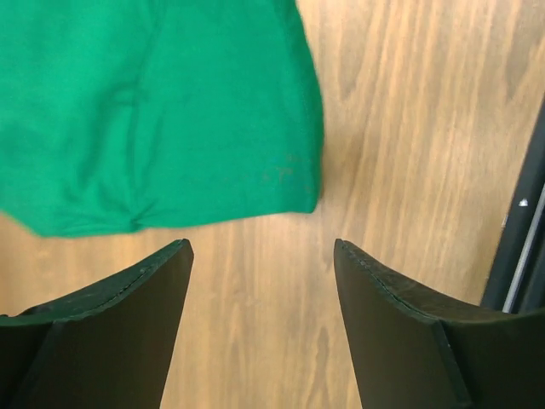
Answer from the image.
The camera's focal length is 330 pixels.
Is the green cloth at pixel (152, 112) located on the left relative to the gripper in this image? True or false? True
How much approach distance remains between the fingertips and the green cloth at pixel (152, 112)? 13.7cm or so.
